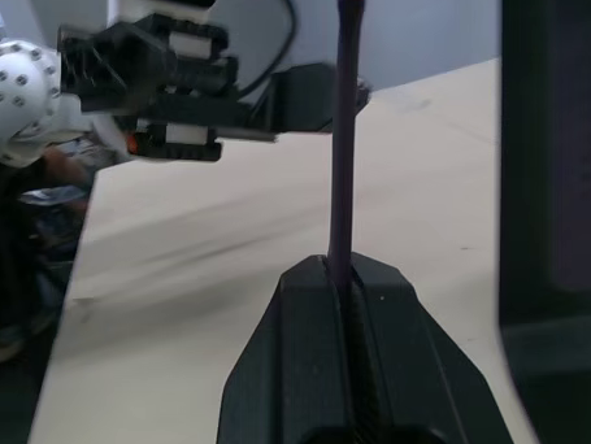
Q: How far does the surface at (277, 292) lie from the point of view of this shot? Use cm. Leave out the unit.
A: 7.9
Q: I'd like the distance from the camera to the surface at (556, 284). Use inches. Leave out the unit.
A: 9.1
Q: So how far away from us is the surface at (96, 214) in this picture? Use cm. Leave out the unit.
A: 51.7
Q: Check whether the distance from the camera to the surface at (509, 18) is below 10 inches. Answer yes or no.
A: yes
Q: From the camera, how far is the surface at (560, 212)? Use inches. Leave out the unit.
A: 8.2
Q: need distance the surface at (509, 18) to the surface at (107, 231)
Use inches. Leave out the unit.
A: 15.7
